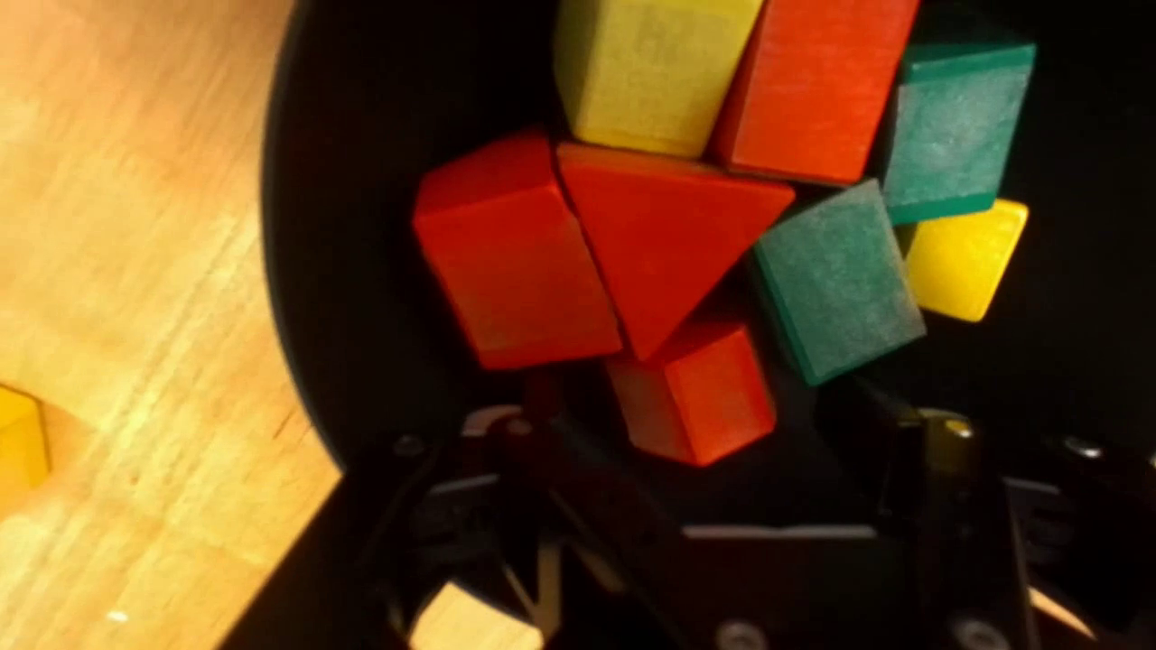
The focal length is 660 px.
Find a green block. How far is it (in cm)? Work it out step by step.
Position in the image: (840, 275)
Endpoints: (769, 315), (902, 255)
Apparent span = sqrt((902 - 769)**2 + (315 - 255)**2) = 146 px
Physical span ~ 2.9 cm
Depth = focal length * physical span / apparent span = 660 * 2.9 / 146 = 13.1 cm
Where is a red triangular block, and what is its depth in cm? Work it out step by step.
Position in the image: (667, 234)
Endpoints: (573, 145), (721, 279)
Apparent span = sqrt((721 - 573)**2 + (279 - 145)**2) = 200 px
Physical span ~ 3.8 cm
Depth = focal length * physical span / apparent span = 660 * 3.8 / 200 = 12.5 cm
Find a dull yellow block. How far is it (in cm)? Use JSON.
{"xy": [665, 82], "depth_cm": 11.4}
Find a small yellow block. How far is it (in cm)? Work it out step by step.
Position in the image: (965, 257)
Endpoints: (942, 314), (973, 213)
Apparent span = sqrt((973 - 942)**2 + (314 - 213)**2) = 106 px
Physical span ~ 2.3 cm
Depth = focal length * physical span / apparent span = 660 * 2.3 / 106 = 14.3 cm
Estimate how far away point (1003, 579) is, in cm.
7.7
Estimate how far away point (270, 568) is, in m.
0.209
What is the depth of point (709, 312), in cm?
15.0
